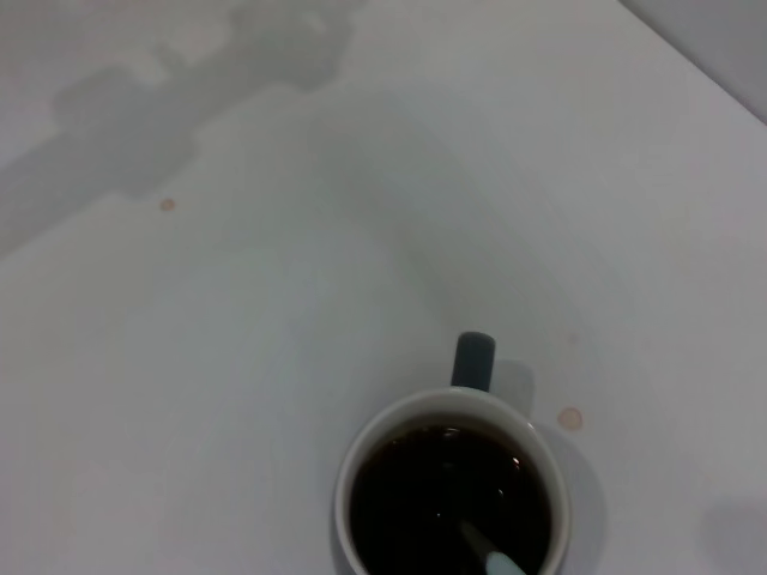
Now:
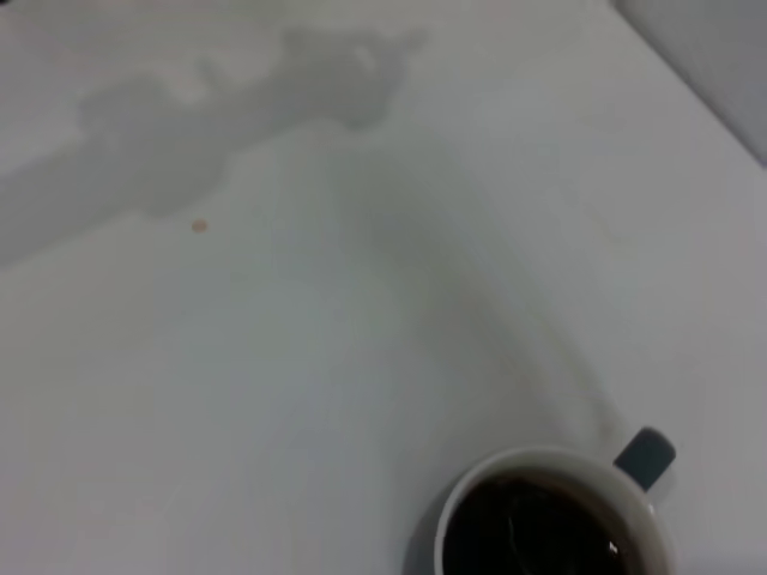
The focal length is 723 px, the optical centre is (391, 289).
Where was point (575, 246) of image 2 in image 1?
[533, 173]
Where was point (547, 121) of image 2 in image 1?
[495, 59]
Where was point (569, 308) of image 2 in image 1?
[532, 232]
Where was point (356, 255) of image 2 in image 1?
[326, 209]
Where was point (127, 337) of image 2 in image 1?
[121, 311]
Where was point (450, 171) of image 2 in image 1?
[407, 120]
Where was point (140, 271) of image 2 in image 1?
[125, 250]
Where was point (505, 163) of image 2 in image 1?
[459, 105]
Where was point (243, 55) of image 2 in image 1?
[198, 36]
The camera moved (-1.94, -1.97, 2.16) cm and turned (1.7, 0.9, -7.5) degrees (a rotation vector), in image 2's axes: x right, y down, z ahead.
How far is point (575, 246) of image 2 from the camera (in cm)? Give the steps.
In image 1: (533, 173)
Lens distortion: small
Corrected for the turn = (533, 173) rotated by (-1.7, -0.9, 7.5) degrees = (533, 214)
Shift in x = 533 - 575 = -42 px
Pixels from centre = 533 - 391 = 142 px
Depth = (focal length * move right - pixels from centre * move ahead) / shift = (723 * (-1.94) - 142 * 2.16) / (-42) = (-1402.62 - 306.72) / (-42) = -1709.34 / (-42) = 40.7 cm
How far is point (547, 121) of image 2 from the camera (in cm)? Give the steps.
In image 1: (495, 59)
Lens distortion: small
Corrected for the turn = (495, 59) rotated by (-1.7, -0.9, 7.5) degrees = (510, 97)
Shift in x = 510 - 547 = -37 px
Pixels from centre = 510 - 391 = 119 px
Depth = (focal length * move right - pixels from centre * move ahead) / shift = (723 * (-1.94) - 119 * 2.16) / (-37) = (-1402.62 - 257.04) / (-37) = -1659.66 / (-37) = 44.9 cm
